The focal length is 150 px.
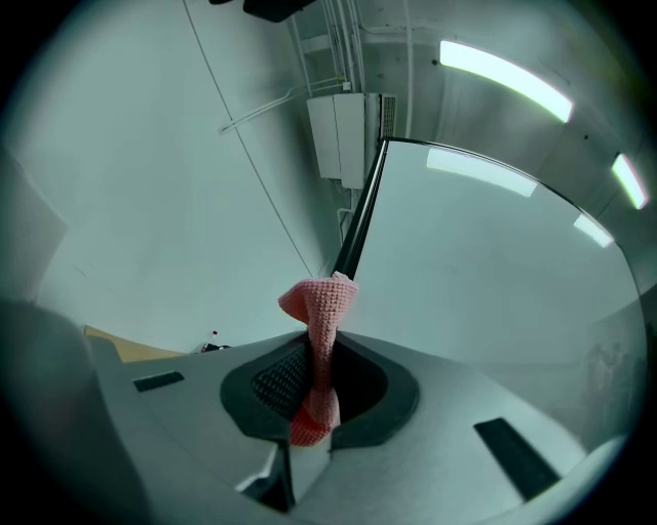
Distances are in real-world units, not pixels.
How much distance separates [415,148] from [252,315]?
1.64 m

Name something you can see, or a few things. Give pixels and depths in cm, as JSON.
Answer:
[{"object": "cloth", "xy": [320, 309], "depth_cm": 9.1}]

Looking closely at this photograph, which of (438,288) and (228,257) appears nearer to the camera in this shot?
(438,288)

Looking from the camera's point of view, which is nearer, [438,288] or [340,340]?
[340,340]

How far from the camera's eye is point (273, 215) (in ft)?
4.63

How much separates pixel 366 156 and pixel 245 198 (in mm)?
1226

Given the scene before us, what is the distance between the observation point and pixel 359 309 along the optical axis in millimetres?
118

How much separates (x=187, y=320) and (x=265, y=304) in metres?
0.83

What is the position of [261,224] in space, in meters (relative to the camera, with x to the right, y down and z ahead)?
(-0.562, -0.300, 1.288)

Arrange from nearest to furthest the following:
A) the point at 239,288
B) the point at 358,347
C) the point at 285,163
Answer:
the point at 358,347 < the point at 239,288 < the point at 285,163

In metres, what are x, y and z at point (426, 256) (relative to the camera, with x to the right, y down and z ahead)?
(0.096, -0.001, 0.132)

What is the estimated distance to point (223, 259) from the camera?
3.281 feet

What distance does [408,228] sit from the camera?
15.3 centimetres

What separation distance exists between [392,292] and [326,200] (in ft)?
8.39

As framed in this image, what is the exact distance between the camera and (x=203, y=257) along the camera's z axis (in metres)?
0.85

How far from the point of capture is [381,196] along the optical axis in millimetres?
188

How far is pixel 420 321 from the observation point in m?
0.10

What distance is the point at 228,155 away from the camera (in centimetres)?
81.5
